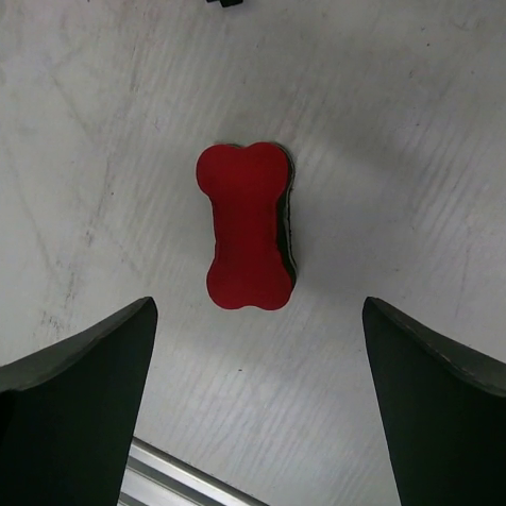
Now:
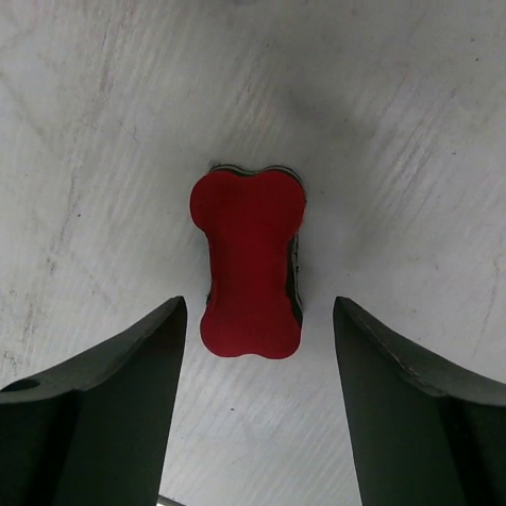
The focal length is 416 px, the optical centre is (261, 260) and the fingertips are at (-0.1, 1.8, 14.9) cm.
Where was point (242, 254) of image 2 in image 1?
[239, 213]
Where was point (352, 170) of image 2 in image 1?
[332, 144]
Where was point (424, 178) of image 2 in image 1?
[394, 147]
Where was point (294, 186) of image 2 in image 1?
[281, 155]
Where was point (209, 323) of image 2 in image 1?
[214, 278]
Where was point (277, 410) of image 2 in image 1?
[281, 371]
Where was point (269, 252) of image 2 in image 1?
[260, 210]
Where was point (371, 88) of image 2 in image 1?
[343, 74]
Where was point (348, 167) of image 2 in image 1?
[328, 142]
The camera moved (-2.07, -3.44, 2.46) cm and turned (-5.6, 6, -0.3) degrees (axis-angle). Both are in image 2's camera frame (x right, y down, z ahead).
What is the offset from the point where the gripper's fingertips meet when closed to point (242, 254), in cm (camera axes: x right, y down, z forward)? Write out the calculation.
In image 1: (239, 213)
Lens distortion: small
With the camera's turn undone = (239, 213) rotated by (5.6, -6, 0.3) degrees = (195, 170)
Shift in y = 170 - 254 = -84 px
Pixels from centre = 170 - 260 = -90 px
Depth = (focal length × move down - pixels from centre × move ahead) / shift = (416 × (-3.44) - (-90) × 2.46) / (-84) = (-1431.04 - (-221.4)) / (-84) = -1209.64 / (-84) = 14.4 cm
Right of the camera = (x - centre x) × depth / focal length = (242 - 261) × 14.4 / 416 = -0.7 cm
Down from the camera = (y - centre y) × depth / focal length = (254 - 260) × 14.4 / 416 = -0.2 cm
Offset = (right, down, depth) - fingertips = (-0.7, -0.2, 14.4) - (-0.1, 1.8, 14.9) = (-0.6, -2.0, -0.5) cm
Between the fingers? maybe
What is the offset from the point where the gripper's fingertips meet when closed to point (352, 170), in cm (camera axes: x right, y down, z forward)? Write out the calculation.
In image 1: (332, 144)
Lens distortion: small
With the camera's turn undone = (332, 144) rotated by (5.6, -6, 0.3) degrees = (290, 101)
Shift in y = 101 - 170 = -69 px
Pixels from centre = 101 - 260 = -159 px
Depth = (focal length × move down - pixels from centre × move ahead) / shift = (416 × (-3.44) - (-159) × 2.46) / (-69) = (-1431.04 - (-391.14)) / (-69) = -1039.9 / (-69) = 15.1 cm
Right of the camera = (x - centre x) × depth / focal length = (352 - 261) × 15.1 / 416 = 3.3 cm
Down from the camera = (y - centre y) × depth / focal length = (170 - 260) × 15.1 / 416 = -3.3 cm
Offset = (right, down, depth) - fingertips = (3.3, -3.3, 15.1) - (-0.1, 1.8, 14.9) = (3.4, -5.1, 0.2) cm
Between the fingers? no
